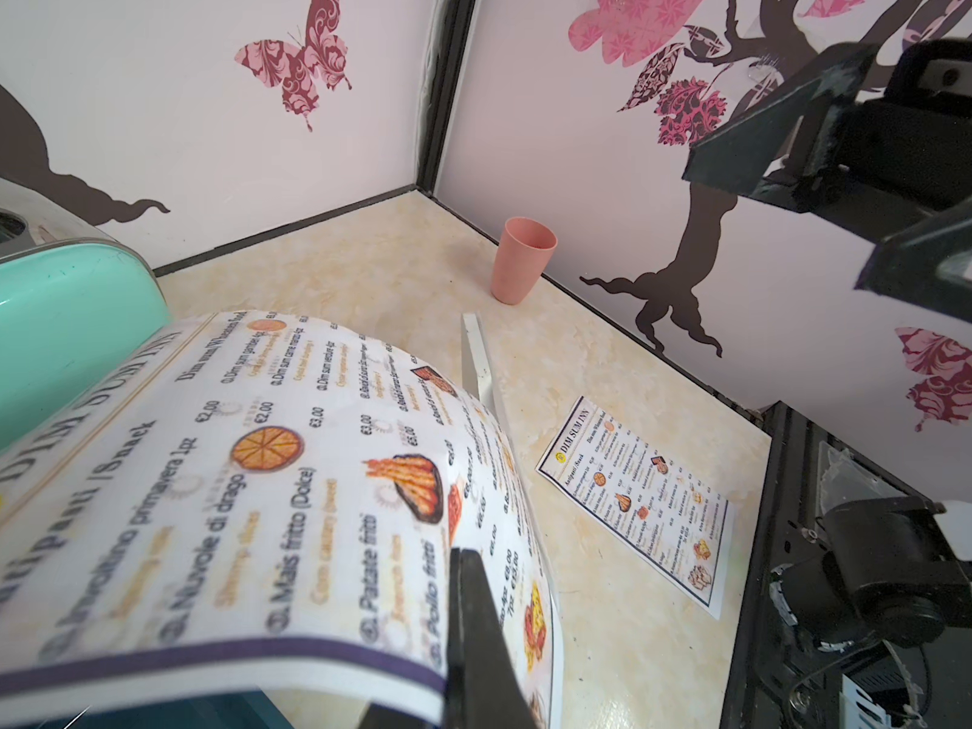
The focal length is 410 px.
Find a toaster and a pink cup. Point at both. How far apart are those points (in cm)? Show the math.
Toaster: pixel (5, 302), depth ≈ 22.3 cm
Pink cup: pixel (519, 277), depth ≈ 58.6 cm
Gap in the image plane ≈ 36.0 cm
Depth gap = 58.6 - 22.3 = 36.3 cm
Straight-line distance = √(gap in the image plane² + depth gap²) = √(36.0² + 36.3²) = 51.1 cm
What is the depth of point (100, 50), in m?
0.39
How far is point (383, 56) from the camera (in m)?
0.65
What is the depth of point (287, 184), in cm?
63.3
